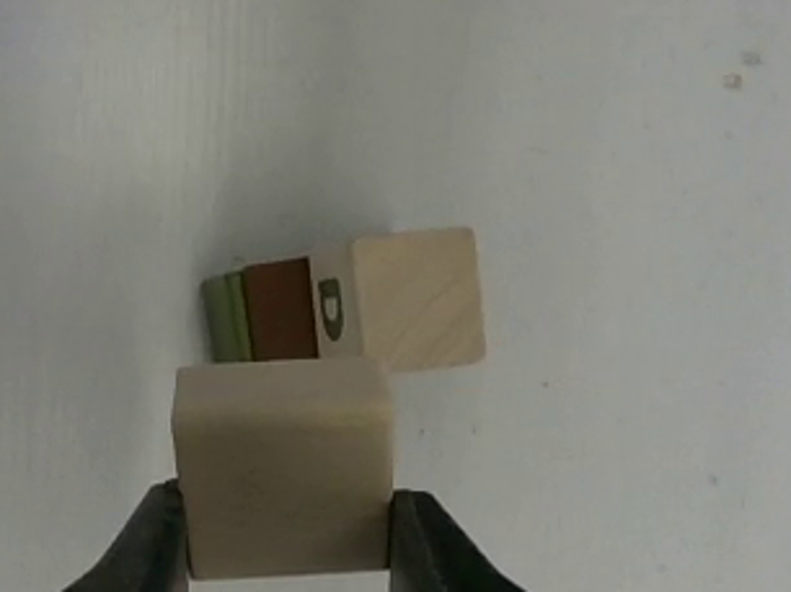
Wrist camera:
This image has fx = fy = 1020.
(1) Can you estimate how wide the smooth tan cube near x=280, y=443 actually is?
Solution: It measures about 2.9 centimeters.
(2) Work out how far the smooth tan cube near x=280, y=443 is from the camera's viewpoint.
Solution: About 13.6 centimeters from the camera.
